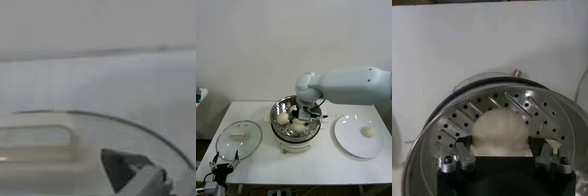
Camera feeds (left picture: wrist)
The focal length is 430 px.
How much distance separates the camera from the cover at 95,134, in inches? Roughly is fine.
Estimated at 19 in.

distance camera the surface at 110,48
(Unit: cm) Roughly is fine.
Its depth is about 71 cm.

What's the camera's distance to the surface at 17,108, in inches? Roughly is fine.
21 in or so.

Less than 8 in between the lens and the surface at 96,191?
no

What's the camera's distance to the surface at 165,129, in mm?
Maybe 486 mm.

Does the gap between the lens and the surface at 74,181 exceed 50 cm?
no

